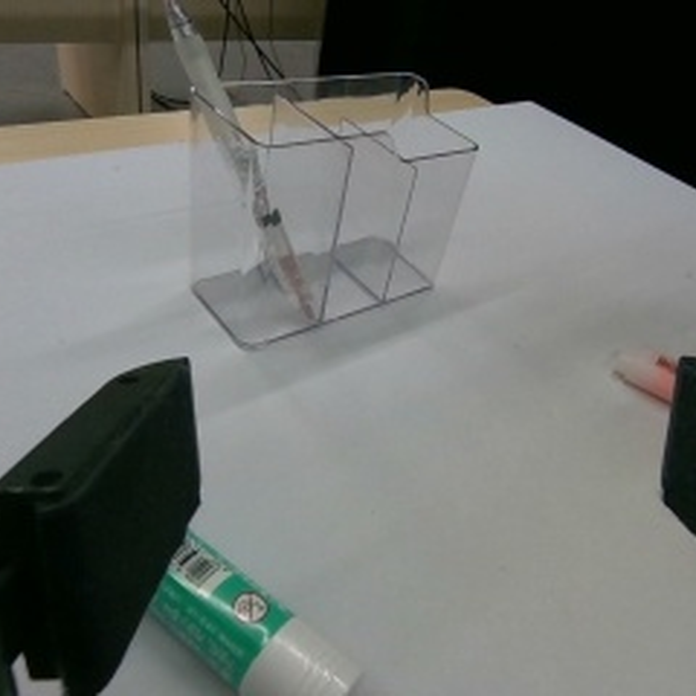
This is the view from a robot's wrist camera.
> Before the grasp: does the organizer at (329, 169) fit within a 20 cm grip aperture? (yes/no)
yes
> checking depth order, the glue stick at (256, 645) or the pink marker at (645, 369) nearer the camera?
glue stick
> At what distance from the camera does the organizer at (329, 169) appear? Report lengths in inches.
9.9
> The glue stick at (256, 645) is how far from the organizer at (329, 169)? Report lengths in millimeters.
173
